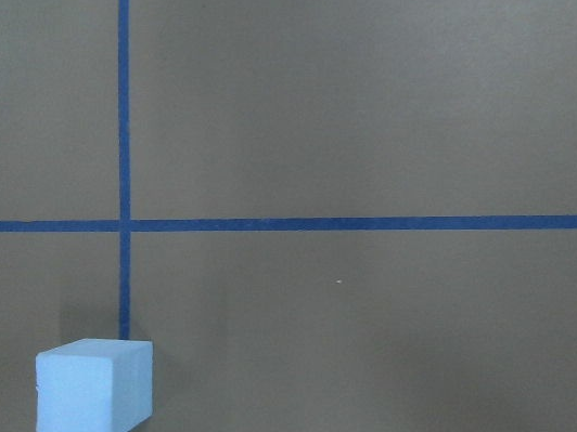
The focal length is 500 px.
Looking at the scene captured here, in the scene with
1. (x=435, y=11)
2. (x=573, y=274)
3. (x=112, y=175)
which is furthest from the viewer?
(x=112, y=175)

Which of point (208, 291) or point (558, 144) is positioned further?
point (208, 291)

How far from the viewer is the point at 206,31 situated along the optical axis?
416 millimetres

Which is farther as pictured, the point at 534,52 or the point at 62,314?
the point at 62,314

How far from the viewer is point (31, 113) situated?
44.6 centimetres

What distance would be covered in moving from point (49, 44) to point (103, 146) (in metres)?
0.107

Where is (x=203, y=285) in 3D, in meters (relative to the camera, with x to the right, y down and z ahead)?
(-0.069, 0.056, 0.406)

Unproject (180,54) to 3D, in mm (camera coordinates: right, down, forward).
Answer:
(-90, -135, 420)

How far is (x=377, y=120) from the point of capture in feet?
1.260

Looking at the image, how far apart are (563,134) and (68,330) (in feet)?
1.383

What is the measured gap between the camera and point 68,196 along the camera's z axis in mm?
434

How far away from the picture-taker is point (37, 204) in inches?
17.34

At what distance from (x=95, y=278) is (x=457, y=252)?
294mm

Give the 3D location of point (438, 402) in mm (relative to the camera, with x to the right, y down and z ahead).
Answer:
(110, 137, 365)

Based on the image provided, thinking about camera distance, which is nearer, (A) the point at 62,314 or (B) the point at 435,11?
(B) the point at 435,11

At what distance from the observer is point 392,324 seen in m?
0.375

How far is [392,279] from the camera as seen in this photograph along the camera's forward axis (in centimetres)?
37.6

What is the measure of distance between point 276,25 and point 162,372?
0.974ft

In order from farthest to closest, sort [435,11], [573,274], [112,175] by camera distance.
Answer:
[112,175], [435,11], [573,274]

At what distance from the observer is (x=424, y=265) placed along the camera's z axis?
37.2 cm

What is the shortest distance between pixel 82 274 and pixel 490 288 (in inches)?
12.92

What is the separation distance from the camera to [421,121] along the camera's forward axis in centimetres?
37.7

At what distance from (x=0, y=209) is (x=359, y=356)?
0.334 metres
